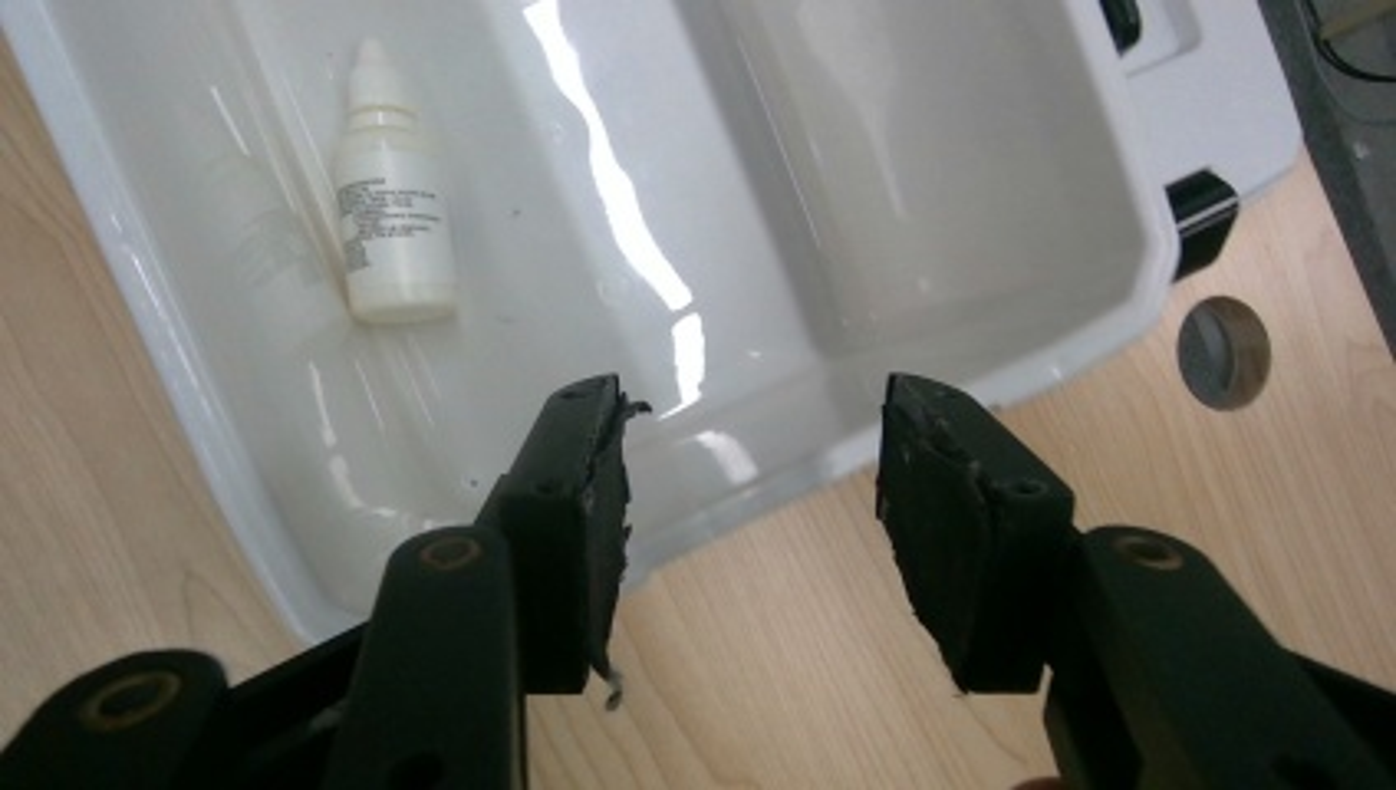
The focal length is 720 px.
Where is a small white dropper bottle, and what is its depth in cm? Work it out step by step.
Location: (393, 205)
Edge pixels: (333, 190), (438, 175)
Apparent size = √((438 − 333)² + (190 − 175)²) = 106 px
Physical size ≈ 3.2 cm
Distance = focal length × physical size ÷ apparent size = 720 × 3.2 ÷ 106 = 21.7 cm
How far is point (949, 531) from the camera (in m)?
0.080
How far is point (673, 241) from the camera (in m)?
0.250
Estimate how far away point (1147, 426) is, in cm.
29.1
